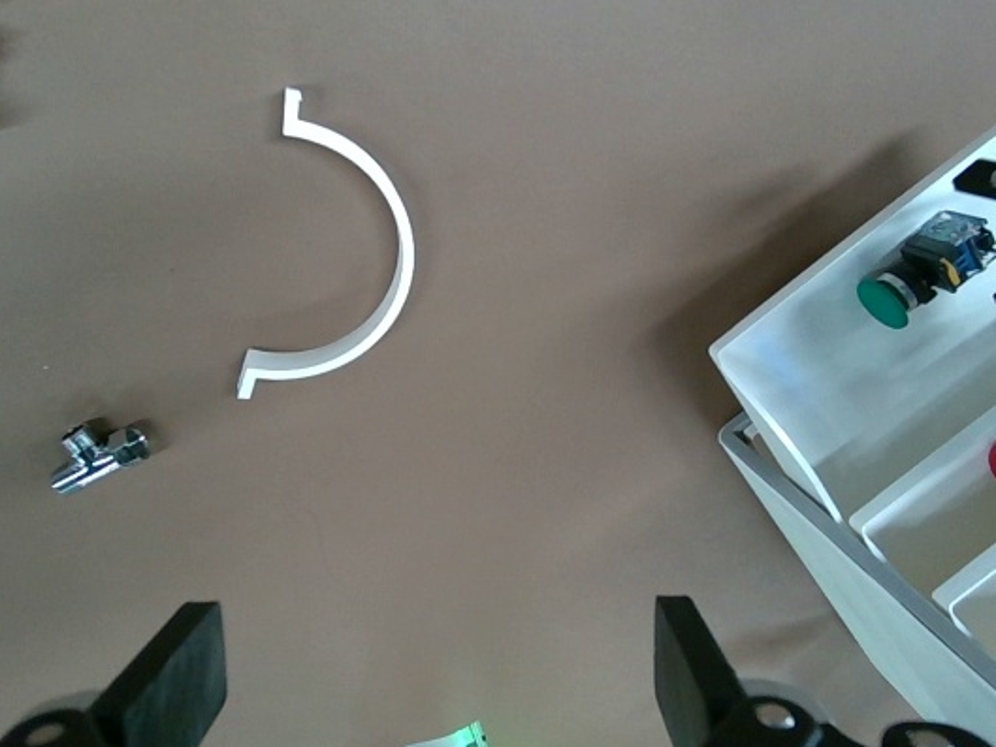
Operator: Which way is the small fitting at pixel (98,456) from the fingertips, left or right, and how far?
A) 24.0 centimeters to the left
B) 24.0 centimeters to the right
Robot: A) 24.0 centimeters to the left
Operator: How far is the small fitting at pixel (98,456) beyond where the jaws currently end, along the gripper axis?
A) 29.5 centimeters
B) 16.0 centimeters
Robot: A) 29.5 centimeters
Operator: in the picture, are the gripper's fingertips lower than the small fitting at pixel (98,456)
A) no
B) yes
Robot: B) yes
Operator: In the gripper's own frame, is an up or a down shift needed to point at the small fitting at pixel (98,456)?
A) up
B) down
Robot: B) down
